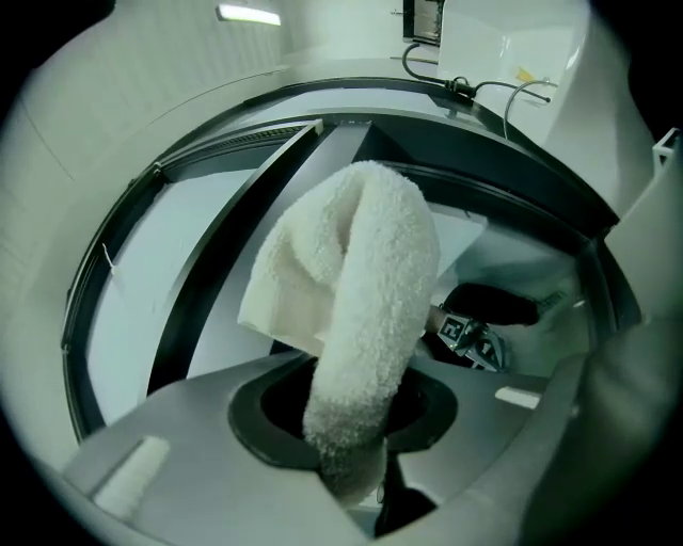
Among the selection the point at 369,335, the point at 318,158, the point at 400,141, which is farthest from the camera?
the point at 400,141

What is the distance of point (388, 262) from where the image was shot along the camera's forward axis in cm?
6.8

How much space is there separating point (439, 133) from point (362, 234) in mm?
337

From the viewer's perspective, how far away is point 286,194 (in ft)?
0.49

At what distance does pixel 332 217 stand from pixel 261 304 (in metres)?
0.06

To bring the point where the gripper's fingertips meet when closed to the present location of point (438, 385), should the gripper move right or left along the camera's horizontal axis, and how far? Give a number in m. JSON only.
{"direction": "right", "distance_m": 0.033}

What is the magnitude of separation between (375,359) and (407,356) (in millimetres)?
17

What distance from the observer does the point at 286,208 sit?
0.14m

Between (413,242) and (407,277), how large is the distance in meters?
0.02

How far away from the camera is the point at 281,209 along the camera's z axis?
14.1cm

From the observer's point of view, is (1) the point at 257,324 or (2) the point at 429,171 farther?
(2) the point at 429,171

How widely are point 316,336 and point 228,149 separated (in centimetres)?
48.9

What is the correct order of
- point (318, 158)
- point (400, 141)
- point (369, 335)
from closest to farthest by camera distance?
point (369, 335) → point (318, 158) → point (400, 141)

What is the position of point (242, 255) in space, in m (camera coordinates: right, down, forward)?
(-0.082, -0.012, 0.121)

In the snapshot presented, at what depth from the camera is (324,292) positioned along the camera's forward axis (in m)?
0.08

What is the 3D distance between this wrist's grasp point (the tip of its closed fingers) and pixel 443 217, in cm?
44.0

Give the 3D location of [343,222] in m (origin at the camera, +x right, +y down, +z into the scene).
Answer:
(0.001, -0.024, 0.079)

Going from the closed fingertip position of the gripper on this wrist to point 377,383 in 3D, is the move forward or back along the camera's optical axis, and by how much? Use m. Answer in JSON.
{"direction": "back", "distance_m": 0.052}

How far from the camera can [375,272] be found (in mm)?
68

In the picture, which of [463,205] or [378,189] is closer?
[378,189]

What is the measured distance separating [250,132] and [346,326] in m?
0.45

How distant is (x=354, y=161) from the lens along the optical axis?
17.8 centimetres

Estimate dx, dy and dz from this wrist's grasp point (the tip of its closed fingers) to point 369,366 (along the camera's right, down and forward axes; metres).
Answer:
(0.004, -0.014, -0.050)

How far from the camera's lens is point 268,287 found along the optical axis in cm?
7.9

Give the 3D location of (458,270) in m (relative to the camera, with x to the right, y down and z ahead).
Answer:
(0.475, 0.000, 0.574)

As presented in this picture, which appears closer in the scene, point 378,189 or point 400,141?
point 378,189

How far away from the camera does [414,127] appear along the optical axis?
0.753ft
